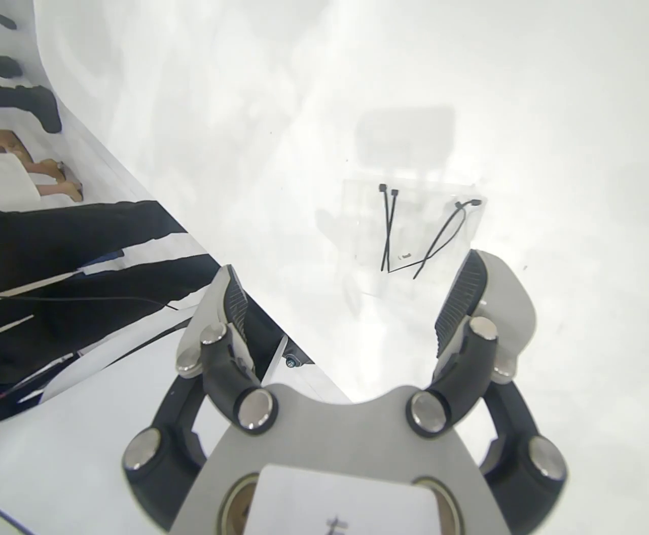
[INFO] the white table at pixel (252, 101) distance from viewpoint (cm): 20.5
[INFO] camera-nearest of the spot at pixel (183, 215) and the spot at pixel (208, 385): spot at pixel (208, 385)
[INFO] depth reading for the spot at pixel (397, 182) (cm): 18.5
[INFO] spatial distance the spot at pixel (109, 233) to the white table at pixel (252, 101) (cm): 73.5
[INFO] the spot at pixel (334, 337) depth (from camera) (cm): 28.4
